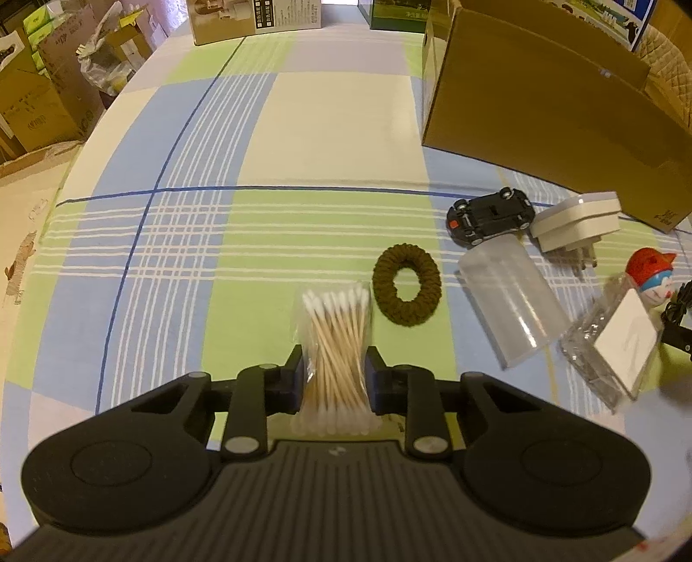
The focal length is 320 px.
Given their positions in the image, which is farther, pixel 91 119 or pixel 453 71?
pixel 91 119

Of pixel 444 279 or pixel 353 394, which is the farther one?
pixel 444 279

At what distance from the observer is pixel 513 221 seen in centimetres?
19.9

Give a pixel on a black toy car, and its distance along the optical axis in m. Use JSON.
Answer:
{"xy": [488, 214], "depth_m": 0.204}

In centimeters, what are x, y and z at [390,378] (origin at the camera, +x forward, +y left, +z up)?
(10.4, -1.8, -3.5)

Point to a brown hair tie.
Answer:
(406, 285)

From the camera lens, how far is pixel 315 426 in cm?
13.2

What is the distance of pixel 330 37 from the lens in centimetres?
34.5

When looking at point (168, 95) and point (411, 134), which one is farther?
point (168, 95)

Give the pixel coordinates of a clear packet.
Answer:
[618, 346]

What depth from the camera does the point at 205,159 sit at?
24.0cm

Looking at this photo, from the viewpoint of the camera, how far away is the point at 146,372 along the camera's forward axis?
0.165 m

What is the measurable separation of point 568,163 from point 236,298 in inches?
11.27

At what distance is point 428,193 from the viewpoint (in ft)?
0.755

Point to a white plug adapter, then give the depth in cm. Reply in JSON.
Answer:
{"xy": [575, 220], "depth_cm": 16.6}

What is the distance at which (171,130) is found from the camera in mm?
258

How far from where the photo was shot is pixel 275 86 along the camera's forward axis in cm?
28.7

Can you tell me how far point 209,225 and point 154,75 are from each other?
0.936 ft

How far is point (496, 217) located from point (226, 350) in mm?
194

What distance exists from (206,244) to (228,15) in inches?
13.71

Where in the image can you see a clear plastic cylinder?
(510, 302)

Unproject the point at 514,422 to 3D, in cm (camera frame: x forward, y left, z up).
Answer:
(6.2, -4.2, -3.5)
